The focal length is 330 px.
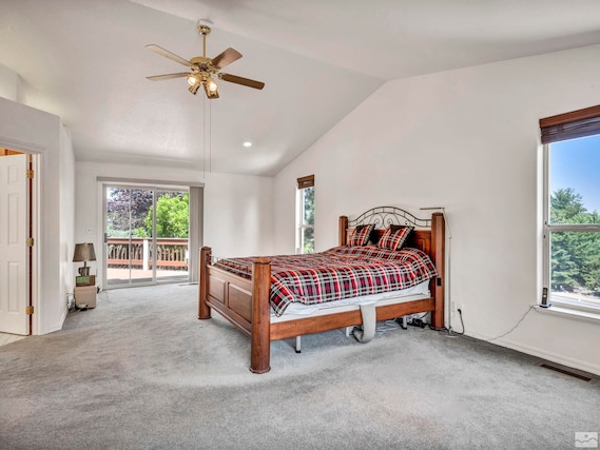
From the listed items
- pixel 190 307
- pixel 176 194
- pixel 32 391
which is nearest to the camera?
pixel 32 391

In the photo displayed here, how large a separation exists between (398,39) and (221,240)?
17.4 feet

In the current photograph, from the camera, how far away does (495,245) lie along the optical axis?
3.45 meters

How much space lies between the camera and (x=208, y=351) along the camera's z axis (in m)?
3.20

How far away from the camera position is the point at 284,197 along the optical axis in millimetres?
7307

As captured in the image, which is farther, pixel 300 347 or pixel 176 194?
pixel 176 194

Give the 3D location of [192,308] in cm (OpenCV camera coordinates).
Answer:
(-155, 120, 484)

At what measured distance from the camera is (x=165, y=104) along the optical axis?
441cm

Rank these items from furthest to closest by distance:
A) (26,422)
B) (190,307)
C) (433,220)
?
1. (190,307)
2. (433,220)
3. (26,422)

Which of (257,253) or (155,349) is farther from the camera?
(257,253)

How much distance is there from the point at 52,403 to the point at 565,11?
4300 millimetres

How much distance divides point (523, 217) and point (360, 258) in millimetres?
1729

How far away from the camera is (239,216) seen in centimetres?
740

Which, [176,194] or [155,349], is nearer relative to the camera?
[155,349]

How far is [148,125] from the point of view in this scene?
192 inches

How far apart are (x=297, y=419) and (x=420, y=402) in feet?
2.82

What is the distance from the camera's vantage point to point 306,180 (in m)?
6.46

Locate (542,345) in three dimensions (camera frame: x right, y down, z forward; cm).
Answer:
(222, 110, 305)

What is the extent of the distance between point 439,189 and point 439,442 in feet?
9.36

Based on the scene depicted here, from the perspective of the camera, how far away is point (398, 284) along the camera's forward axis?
351 centimetres

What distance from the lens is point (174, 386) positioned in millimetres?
2498

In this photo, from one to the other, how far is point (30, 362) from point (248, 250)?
4.76m

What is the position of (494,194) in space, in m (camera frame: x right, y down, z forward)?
(2.01, -0.32, 3.47)
